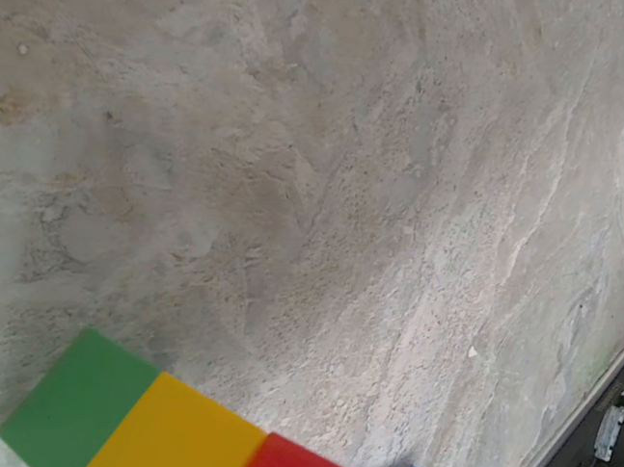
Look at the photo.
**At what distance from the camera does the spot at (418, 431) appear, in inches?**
I'd estimate 11.0 inches.

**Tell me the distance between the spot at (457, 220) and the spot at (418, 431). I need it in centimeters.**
My estimate is 9.0 centimeters.

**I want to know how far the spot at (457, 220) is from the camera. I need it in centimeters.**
The depth is 27.5 centimeters.

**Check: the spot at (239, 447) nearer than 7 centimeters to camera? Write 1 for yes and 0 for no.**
0

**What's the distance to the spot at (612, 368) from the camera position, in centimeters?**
The depth is 41.6 centimeters.

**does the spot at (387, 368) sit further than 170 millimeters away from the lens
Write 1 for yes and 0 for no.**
1

